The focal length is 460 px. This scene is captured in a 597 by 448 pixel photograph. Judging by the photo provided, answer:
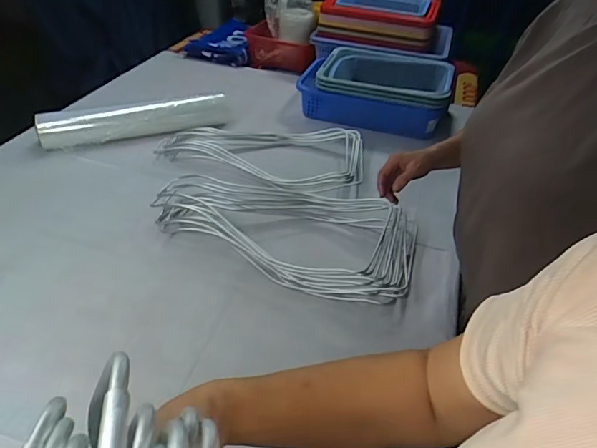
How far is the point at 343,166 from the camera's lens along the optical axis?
1.313m

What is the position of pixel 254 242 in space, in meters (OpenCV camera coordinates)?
(-0.094, 0.039, 0.988)

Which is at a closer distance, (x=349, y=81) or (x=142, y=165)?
(x=142, y=165)

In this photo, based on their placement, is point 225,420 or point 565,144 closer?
point 225,420

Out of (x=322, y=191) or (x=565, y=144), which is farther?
(x=322, y=191)

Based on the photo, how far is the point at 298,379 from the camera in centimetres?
34.3

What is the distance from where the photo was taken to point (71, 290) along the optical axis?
2.882ft

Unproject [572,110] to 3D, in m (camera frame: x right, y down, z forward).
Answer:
(0.376, -0.156, 0.638)

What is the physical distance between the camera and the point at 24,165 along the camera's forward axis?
3.853 ft

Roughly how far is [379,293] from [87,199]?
70.7 cm

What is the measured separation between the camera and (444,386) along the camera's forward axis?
0.348m

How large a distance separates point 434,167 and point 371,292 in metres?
0.276

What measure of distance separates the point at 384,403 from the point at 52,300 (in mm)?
726

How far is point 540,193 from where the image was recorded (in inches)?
25.05

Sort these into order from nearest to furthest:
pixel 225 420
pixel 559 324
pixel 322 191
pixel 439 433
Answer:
pixel 559 324
pixel 225 420
pixel 439 433
pixel 322 191

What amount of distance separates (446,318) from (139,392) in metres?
0.561

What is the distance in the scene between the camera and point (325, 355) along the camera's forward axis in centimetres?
82.1

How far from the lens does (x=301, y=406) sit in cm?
32.6

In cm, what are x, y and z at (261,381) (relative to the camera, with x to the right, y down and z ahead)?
(-2.6, 11.3, 33.2)

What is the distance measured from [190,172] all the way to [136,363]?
517 millimetres

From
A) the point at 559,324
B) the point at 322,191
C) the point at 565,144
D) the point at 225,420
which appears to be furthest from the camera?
the point at 322,191

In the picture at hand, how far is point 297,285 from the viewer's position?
90.0cm

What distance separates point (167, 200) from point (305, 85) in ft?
2.229
